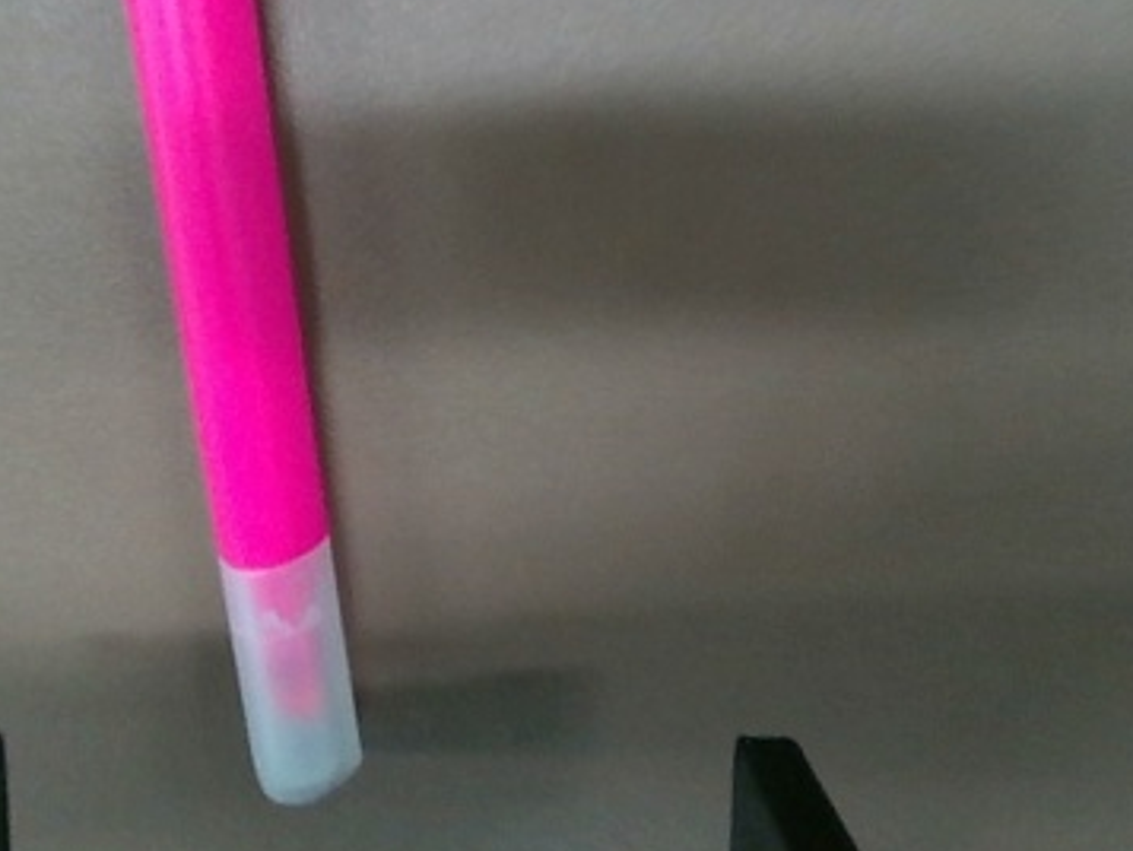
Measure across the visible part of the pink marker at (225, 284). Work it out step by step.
Physical size ≈ 1.5 cm
Edge pixels: (175, 293), (291, 273)
Size in pixels = √((291 - 175)² + (293 - 273)²) = 118 px
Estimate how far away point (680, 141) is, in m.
0.155
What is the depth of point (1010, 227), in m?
0.154
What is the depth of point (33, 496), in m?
0.177
